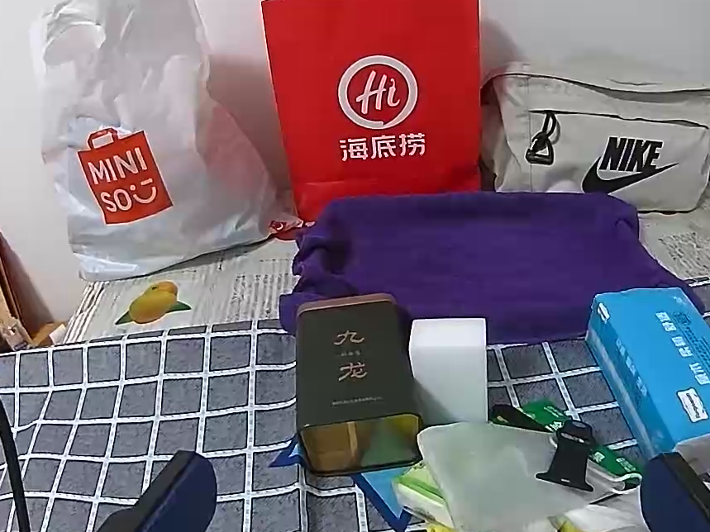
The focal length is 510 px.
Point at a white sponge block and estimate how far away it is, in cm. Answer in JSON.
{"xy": [448, 370], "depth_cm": 33.6}
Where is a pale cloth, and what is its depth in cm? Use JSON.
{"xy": [488, 467], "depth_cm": 27.9}
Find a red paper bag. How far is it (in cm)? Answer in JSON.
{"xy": [375, 101], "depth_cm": 51.5}
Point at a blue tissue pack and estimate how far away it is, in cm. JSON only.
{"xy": [674, 374], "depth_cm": 32.9}
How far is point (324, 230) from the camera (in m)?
0.519
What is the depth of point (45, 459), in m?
0.324
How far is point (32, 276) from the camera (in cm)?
68.2
